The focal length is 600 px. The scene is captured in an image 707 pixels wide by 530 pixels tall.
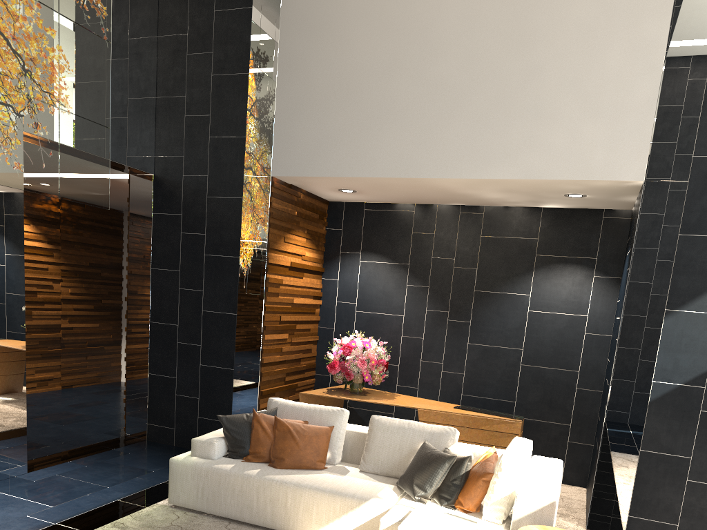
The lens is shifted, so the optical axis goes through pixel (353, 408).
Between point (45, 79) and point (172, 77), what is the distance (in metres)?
2.39

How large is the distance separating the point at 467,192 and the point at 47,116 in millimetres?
3511

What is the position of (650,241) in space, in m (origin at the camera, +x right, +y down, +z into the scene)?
(2.27, -1.27, 4.54)

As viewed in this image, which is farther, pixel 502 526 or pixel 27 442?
pixel 27 442

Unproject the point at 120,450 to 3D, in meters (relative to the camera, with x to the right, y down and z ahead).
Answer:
(-2.39, 0.44, 6.09)

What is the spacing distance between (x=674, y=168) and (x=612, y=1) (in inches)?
51.8

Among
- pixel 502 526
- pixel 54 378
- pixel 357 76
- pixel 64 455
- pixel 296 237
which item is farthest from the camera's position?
pixel 54 378

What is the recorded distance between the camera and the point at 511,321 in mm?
6245

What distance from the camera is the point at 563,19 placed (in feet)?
14.9

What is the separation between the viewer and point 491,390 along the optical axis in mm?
6418

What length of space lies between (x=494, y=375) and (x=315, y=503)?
3.02 meters

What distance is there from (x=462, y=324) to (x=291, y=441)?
2775 mm

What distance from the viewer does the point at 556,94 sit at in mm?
4642

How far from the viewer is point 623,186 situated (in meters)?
4.76

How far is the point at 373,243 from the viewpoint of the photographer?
6672 mm

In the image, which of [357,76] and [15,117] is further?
[357,76]

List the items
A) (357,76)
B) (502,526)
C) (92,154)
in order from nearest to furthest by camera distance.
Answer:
(502,526), (92,154), (357,76)

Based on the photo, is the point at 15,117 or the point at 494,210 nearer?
the point at 15,117

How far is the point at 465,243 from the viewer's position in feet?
20.7

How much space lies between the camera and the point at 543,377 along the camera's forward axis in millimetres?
6203

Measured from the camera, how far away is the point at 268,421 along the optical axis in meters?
4.63

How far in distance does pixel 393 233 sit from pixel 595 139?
8.02 ft

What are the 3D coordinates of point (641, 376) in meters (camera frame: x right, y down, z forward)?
(2.27, -0.25, 4.70)
